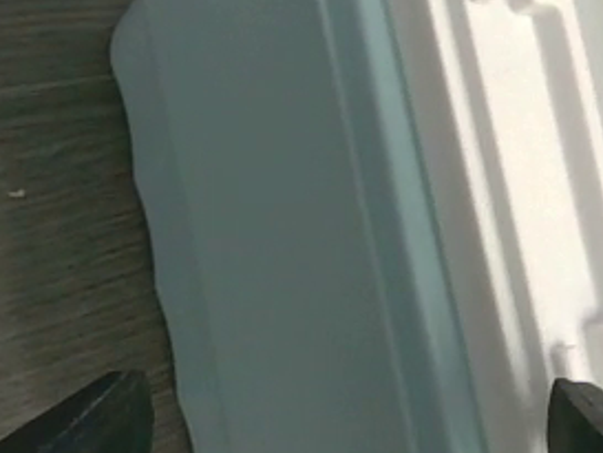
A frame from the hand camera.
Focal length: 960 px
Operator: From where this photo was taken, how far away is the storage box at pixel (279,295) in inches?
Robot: Around 8.4 in.
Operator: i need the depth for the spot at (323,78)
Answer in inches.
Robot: Around 7.2 in.
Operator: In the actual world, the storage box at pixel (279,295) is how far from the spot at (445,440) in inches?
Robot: Around 2.7 in.
